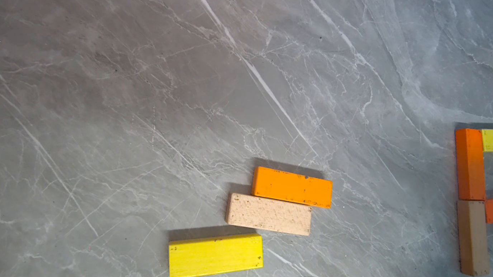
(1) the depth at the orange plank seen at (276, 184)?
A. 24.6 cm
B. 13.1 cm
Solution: A
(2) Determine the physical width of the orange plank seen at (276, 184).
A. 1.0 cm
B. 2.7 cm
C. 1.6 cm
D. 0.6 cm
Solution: B
